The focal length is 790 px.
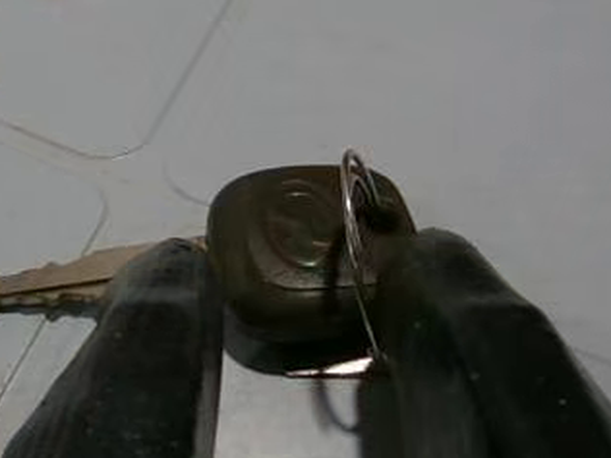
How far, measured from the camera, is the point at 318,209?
0.407 feet

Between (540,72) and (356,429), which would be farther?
(540,72)

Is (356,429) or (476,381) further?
(356,429)

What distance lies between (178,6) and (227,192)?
0.207 ft

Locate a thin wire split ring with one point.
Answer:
(360, 259)

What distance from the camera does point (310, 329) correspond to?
115 millimetres

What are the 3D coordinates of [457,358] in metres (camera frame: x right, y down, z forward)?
(0.015, 0.013, 0.079)

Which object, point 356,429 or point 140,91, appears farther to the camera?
point 140,91

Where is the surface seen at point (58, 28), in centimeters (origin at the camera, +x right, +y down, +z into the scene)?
(-5.3, -4.3, 16.4)

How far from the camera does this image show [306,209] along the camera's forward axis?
0.408ft

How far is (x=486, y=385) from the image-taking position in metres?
0.072

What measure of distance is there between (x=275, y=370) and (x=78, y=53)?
0.082 metres

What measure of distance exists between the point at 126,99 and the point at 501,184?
7.2 cm

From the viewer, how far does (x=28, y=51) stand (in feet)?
0.519

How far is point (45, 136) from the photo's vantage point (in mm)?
142

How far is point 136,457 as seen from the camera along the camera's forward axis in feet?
0.202

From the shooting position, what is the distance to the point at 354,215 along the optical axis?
0.121 metres

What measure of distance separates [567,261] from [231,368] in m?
0.058
